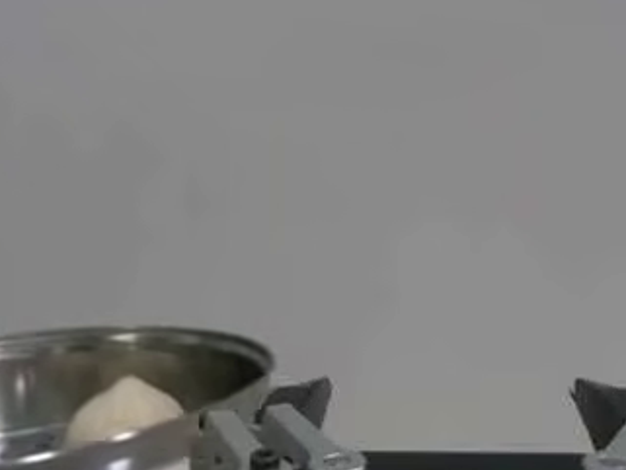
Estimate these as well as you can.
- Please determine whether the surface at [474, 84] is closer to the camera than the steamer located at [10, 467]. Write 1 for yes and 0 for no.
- 0
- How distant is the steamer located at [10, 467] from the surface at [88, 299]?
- 21.0 inches
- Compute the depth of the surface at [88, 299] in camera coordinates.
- 30.3 inches
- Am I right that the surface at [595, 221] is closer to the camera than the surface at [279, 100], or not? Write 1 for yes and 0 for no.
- 1
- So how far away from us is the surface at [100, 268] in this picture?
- 29.9 inches
